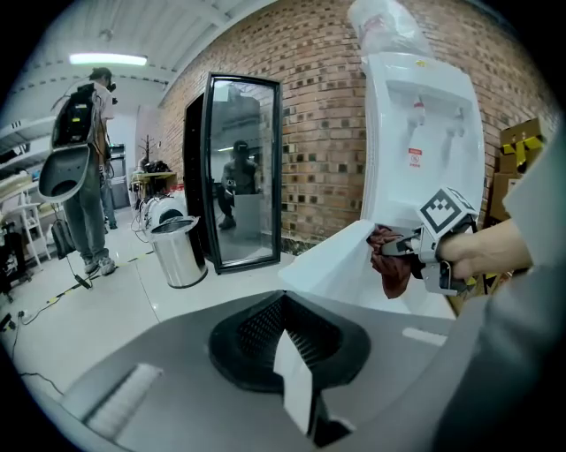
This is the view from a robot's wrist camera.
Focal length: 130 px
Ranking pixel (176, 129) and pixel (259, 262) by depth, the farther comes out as pixel (176, 129).
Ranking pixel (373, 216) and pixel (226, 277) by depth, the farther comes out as pixel (226, 277).
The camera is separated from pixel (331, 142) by 61.4 centimeters.
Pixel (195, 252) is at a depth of 61.5 centimeters.
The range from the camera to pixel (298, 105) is 62.4 centimeters.
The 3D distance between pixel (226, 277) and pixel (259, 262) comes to 20.2 centimeters.
